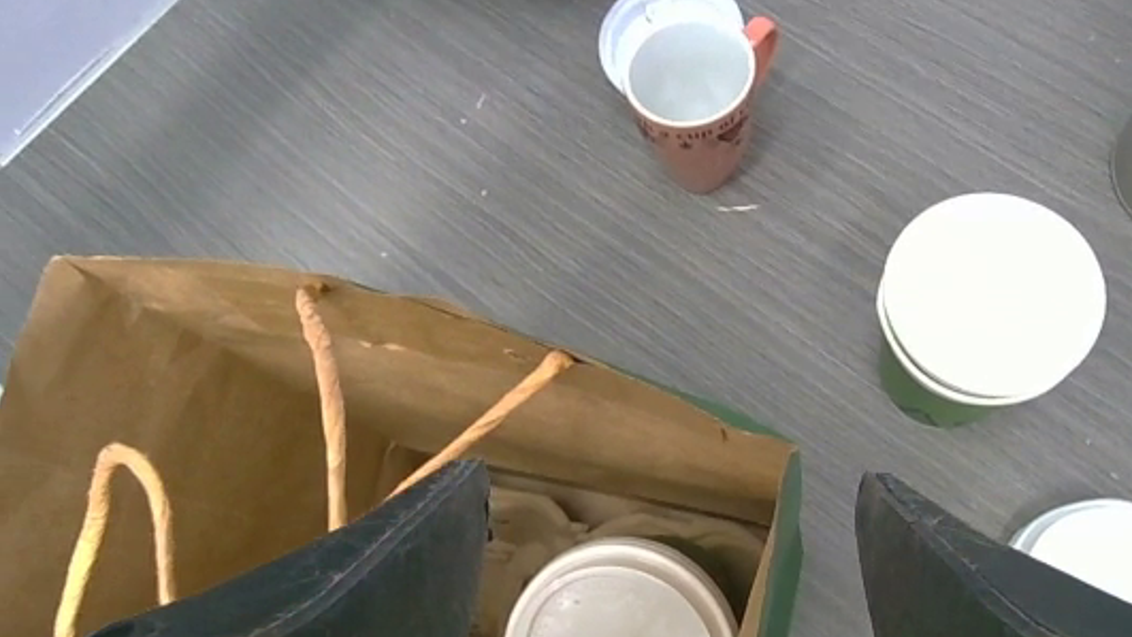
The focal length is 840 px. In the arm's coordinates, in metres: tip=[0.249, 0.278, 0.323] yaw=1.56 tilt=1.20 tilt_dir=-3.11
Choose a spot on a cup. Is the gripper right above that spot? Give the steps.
Cup: at (990, 305)
Spot straight below the gripper: (740, 603)
Offset right in the picture ≈ 0.108 m
Offset up in the picture ≈ 0.111 m
Picture right, in the arm's axes = (cos(yaw), sin(yaw)) = (cos(1.56), sin(1.56)) = (0.011, 1.000)
Picture up, in the arm's axes = (-sin(yaw), cos(yaw)) = (-1.000, 0.011)
Move = offset right × picture right + offset up × picture up = 0.108 × (0.011, 1.000) + 0.111 × (-1.000, 0.011) = (-0.110, 0.109) m
Target = tip + move = (0.249, 0.278) + (-0.110, 0.109) = (0.139, 0.387) m
Distance to move = √((-0.110)² + 0.109²) = 0.155 m
Lined up (within 0.02 m)? 0.155 ≥ 0.02, so no
